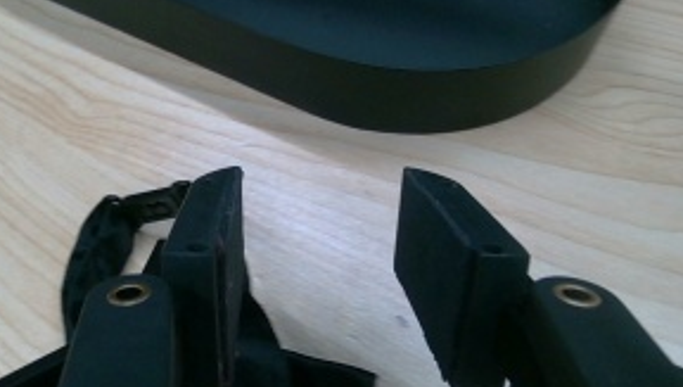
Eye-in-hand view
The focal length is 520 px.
front-most of pixel [639, 93], the black strap @ [100, 240]	the black strap @ [100, 240]
the black oval tray @ [335, 86] depth from viewpoint	16.2 centimeters
distant one of pixel [266, 288], pixel [518, 371]	pixel [266, 288]
viewer distance to pixel [409, 364]	13.8 centimeters
pixel [74, 210] camera distance	15.7 centimeters
